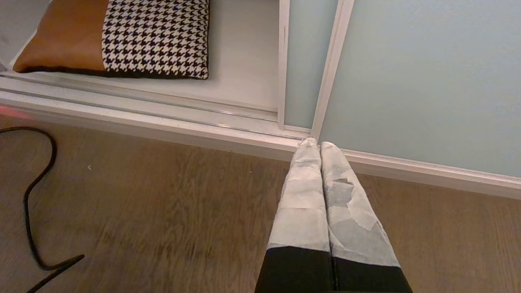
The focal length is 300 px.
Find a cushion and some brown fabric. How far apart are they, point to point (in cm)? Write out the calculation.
Cushion: at (109, 38), depth ~ 67.3 cm
Brown fabric: at (64, 47), depth ~ 66.3 cm
Difference in the image plane ~ 9.9 cm
Depth difference = 67.3 - 66.3 = 1.0 cm
Total distance = sqrt(difference in the image plane**2 + depth difference**2) = sqrt(9.9**2 + 1.0**2) = 10.0 cm
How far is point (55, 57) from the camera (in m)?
0.67
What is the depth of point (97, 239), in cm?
66.7
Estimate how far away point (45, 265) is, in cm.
63.7
